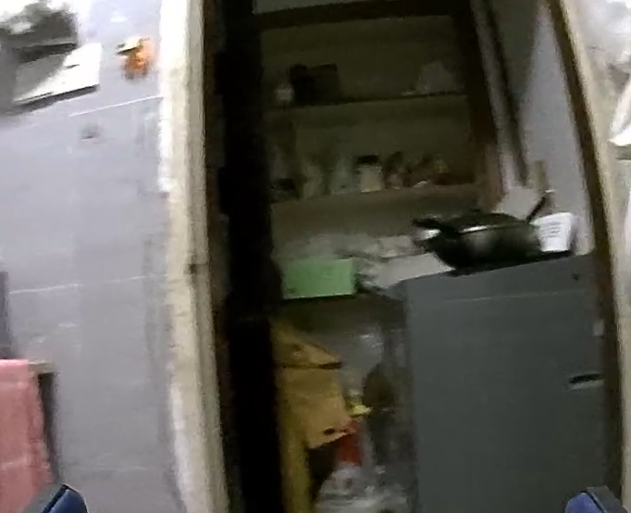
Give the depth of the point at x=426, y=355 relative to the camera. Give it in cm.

114.8

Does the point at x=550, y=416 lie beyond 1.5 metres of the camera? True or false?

False.

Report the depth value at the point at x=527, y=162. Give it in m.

1.831

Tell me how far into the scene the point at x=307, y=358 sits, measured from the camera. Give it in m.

1.759

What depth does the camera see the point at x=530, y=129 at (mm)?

1758

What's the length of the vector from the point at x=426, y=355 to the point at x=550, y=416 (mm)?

308

